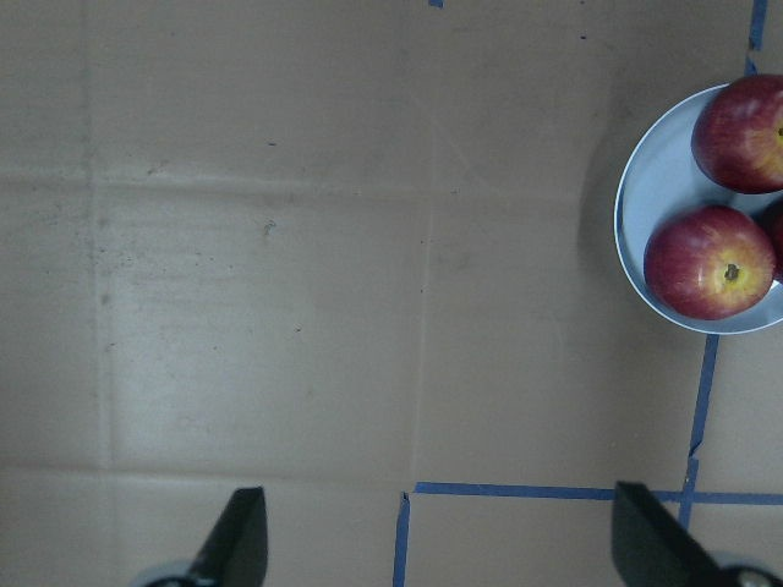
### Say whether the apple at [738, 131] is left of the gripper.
No

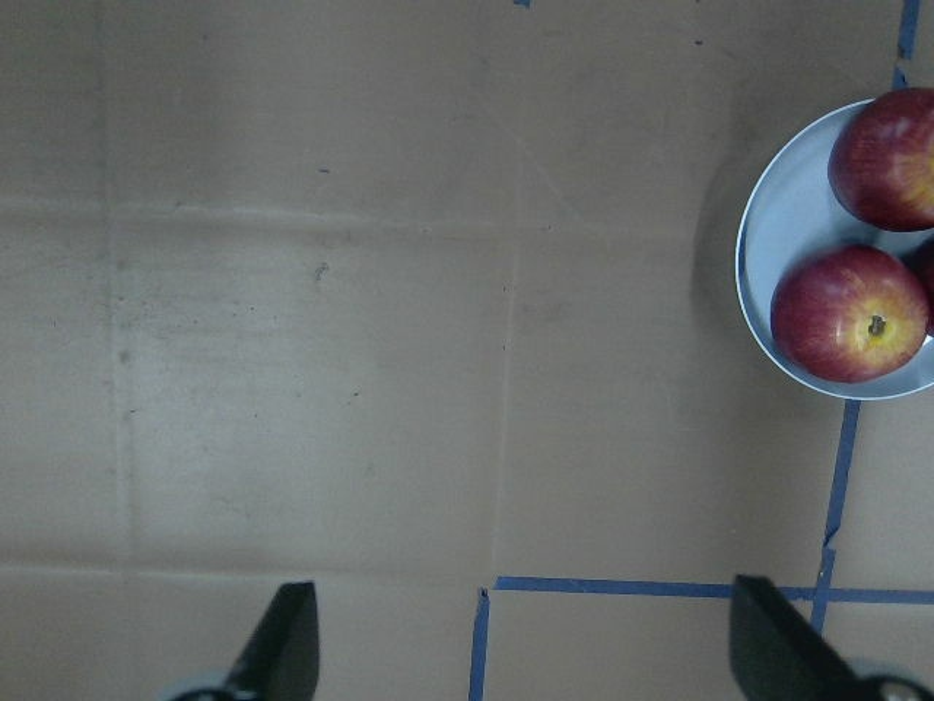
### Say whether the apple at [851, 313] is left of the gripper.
No

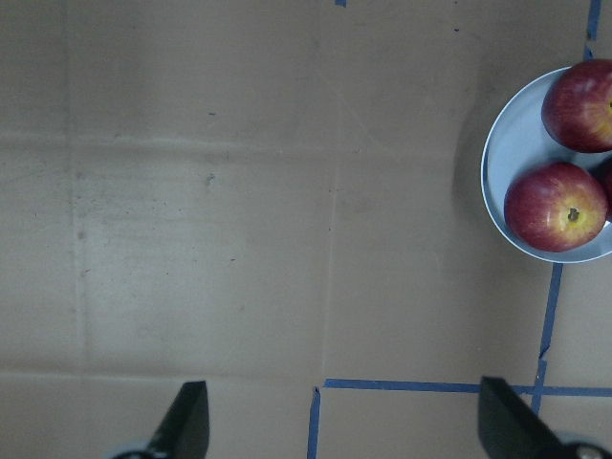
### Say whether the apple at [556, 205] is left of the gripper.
No

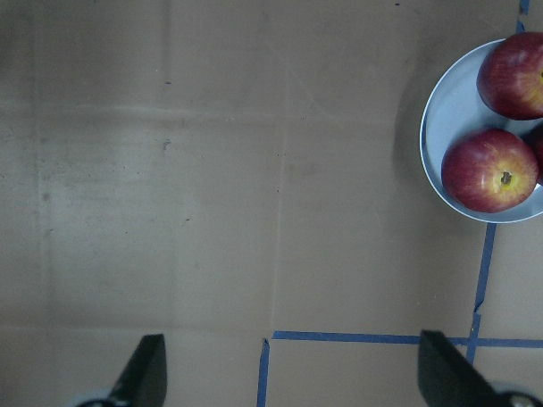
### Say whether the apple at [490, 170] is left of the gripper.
No

